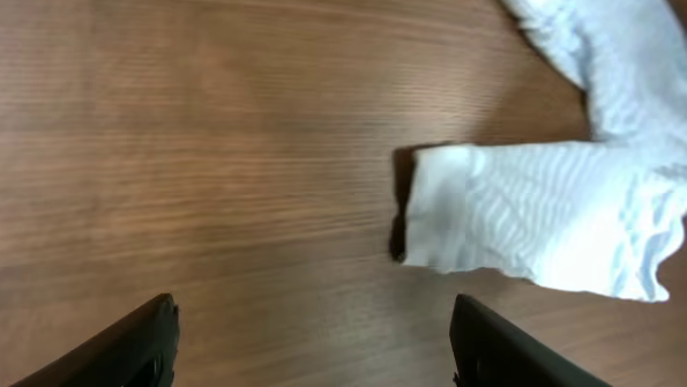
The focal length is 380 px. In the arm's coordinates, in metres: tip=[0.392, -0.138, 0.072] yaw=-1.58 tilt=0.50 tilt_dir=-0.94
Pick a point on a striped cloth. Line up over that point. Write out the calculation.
Striped cloth: pixel (557, 213)
Going straight down, the gripper lands at: (241, 225)
Offset right in the picture ≈ 0.223 m
Offset up in the picture ≈ -0.015 m, after correcting for the viewing angle (in raw pixels, the point is above the landing spot)
Picture right, in the arm's axes = (cos(yaw), sin(yaw)) = (cos(-1.58), sin(-1.58)) = (-0.009, -1.000)
Picture up, in the arm's axes = (-sin(yaw), cos(yaw)) = (1.000, -0.009)
Move = offset right × picture right + offset up × picture up = 0.223 × (-0.009, -1.000) + (-0.015) × (1.000, -0.009) = (-0.017, -0.223) m
Target = tip + move = (0.392, -0.138) + (-0.017, -0.223) = (0.375, -0.361) m
Length of the move = √((-0.017)² + (-0.223)²) = 0.224 m
Lined up before moving (within 0.02 m)? 0.224 ≥ 0.02, so no
